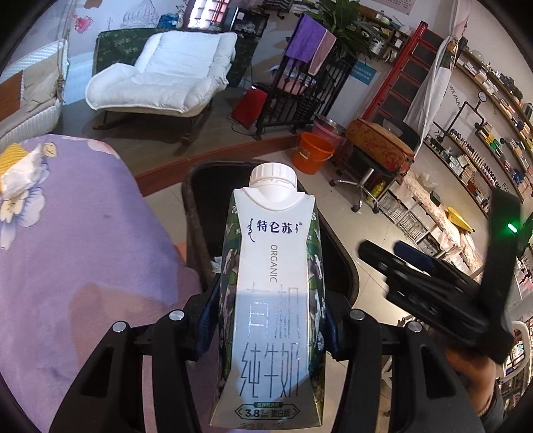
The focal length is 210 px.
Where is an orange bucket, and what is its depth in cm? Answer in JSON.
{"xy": [311, 153], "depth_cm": 144.8}
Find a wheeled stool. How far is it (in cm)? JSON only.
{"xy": [382, 145], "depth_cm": 115.6}
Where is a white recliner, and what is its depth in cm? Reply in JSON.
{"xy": [160, 83], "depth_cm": 82.4}
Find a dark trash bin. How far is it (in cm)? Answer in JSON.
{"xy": [195, 213], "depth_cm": 23.8}
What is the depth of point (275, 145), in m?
1.57
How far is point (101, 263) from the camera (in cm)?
12.6
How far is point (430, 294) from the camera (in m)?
0.09
